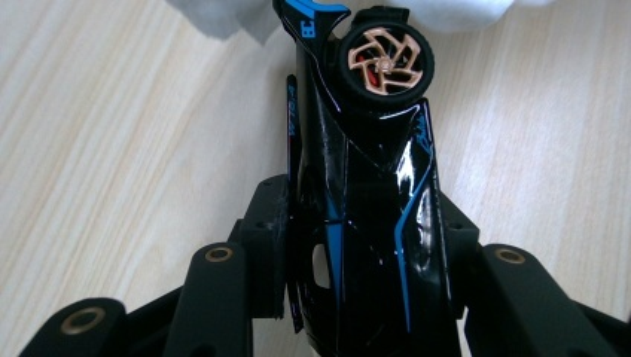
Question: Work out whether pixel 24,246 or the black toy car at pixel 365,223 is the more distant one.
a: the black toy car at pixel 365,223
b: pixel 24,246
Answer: b

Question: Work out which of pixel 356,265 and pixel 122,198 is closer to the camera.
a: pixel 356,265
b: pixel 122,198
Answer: a

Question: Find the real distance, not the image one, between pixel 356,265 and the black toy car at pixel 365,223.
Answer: 0.4 inches

